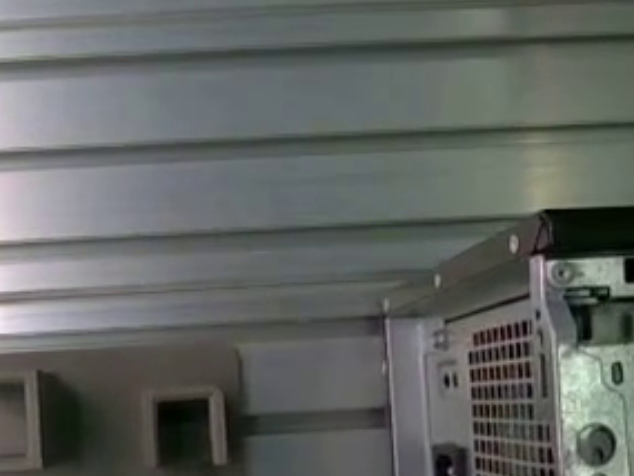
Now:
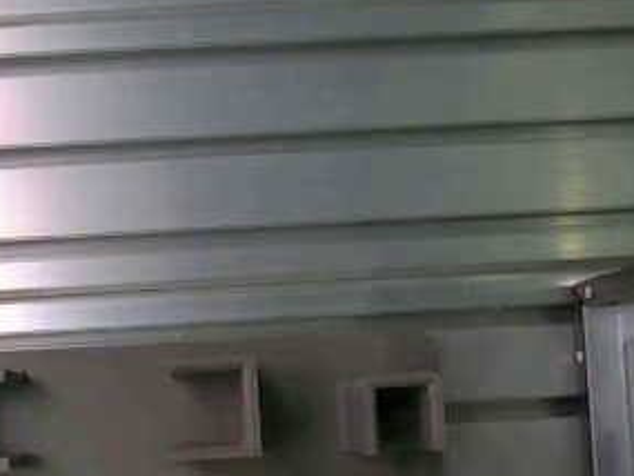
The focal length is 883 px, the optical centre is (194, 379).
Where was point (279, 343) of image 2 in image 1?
[75, 356]
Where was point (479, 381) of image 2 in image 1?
[285, 393]
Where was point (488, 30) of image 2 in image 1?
[298, 44]
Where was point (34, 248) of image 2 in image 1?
out of view
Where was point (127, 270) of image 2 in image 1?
out of view
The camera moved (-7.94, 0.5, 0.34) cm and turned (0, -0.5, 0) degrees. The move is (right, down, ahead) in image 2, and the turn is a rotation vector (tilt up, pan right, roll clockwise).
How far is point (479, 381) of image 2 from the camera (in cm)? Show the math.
In image 1: (285, 393)
Lens distortion: small
Corrected for the turn = (285, 393) rotated by (0, 0.5, 0) degrees = (293, 393)
Shift in x = 293 - 479 = -186 px
Pixels from centre = 293 - 194 = 99 px
Depth = (focal length * move right - pixels from centre * move ahead) / shift = (883 * (-7.94) - 99 * 0.34) / (-186) = (-7011.02 - 33.66) / (-186) = -7044.68 / (-186) = 37.9 cm
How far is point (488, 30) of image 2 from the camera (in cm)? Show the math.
In image 1: (298, 44)
Lens distortion: small
Corrected for the turn = (298, 44) rotated by (0, 0.5, 0) degrees = (306, 44)
Shift in x = 306 - 488 = -182 px
Pixels from centre = 306 - 194 = 112 px
Depth = (focal length * move right - pixels from centre * move ahead) / shift = (883 * (-7.94) - 112 * 0.34) / (-182) = (-7011.02 - 38.08) / (-182) = -7049.1 / (-182) = 38.7 cm
